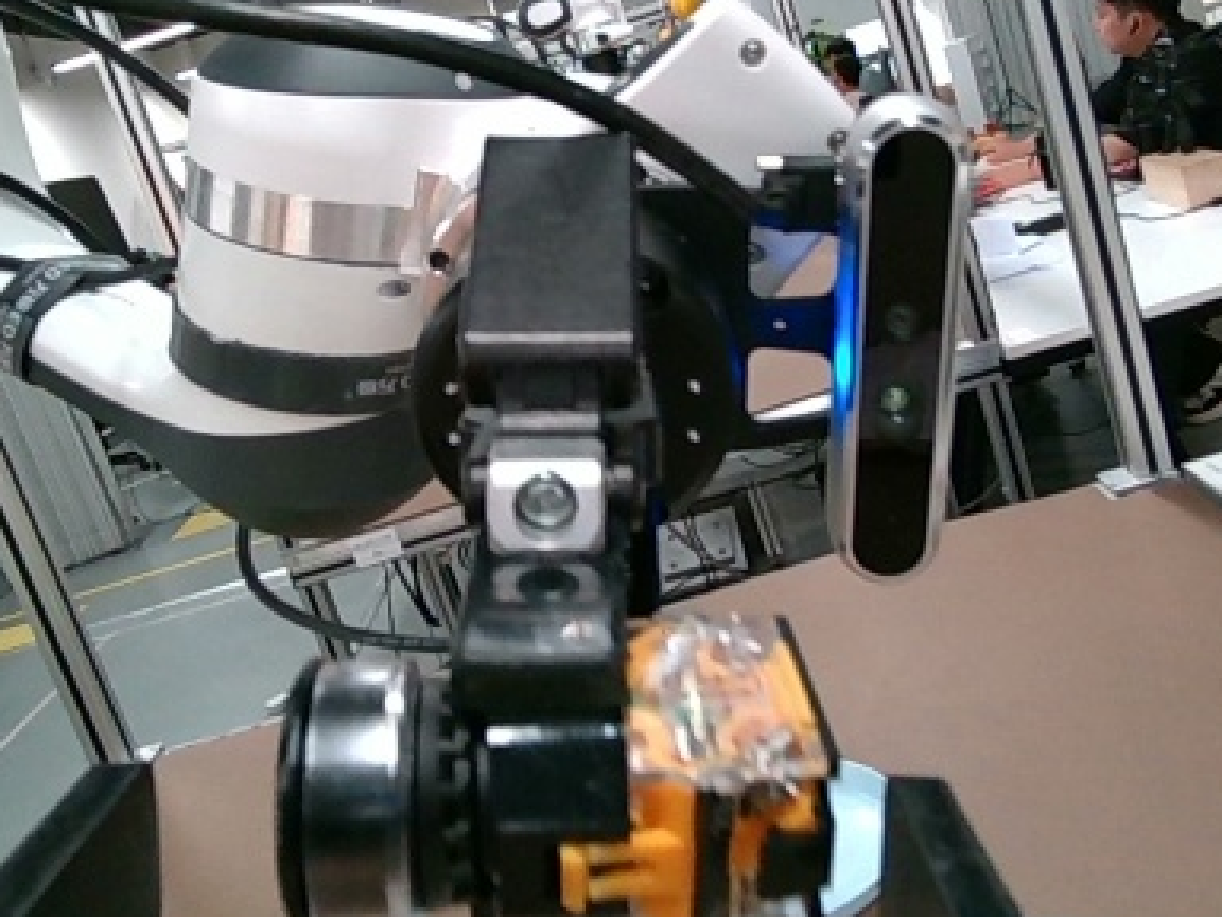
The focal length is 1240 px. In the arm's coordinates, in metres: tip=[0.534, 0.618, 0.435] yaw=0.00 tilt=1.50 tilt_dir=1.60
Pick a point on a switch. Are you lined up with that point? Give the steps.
Switch: at (606, 778)
Going straight down, the gripper lands: below the picture
Offset right in the picture ≈ 0.006 m
Offset up in the picture ≈ 0.025 m
Picture right, in the arm's axes = (cos(yaw), sin(yaw)) = (cos(0.00), sin(0.00)) = (1.000, 0.000)
Picture up, in the arm's axes = (-sin(yaw), cos(yaw)) = (0.000, 1.000)
Move = offset right · picture right + offset up · picture up = 0.006 · (1.000, 0.000) + 0.025 · (0.000, 1.000) = (0.006, 0.025) m
New position = tip + move = (0.534, 0.618) + (0.006, 0.025) = (0.540, 0.643) m
Length of the move = √(0.006² + 0.025²) = 0.026 m
Lined up (within 0.02 m)? 0.026 ≥ 0.02, so no
